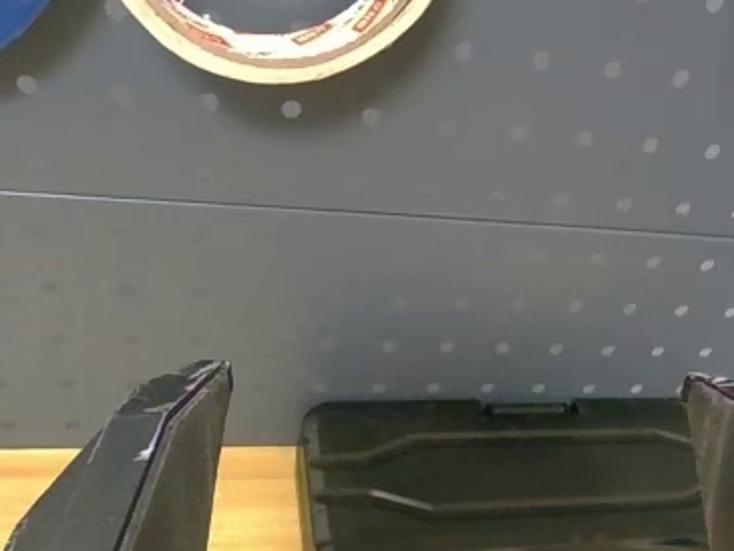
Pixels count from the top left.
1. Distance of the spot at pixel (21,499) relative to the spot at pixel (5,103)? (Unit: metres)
approximately 0.167 m
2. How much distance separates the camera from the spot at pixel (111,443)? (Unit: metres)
approximately 0.097 m
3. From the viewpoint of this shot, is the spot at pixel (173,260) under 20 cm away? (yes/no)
no
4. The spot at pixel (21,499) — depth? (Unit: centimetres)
approximately 31.8 cm
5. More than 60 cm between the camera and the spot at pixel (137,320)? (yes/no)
no
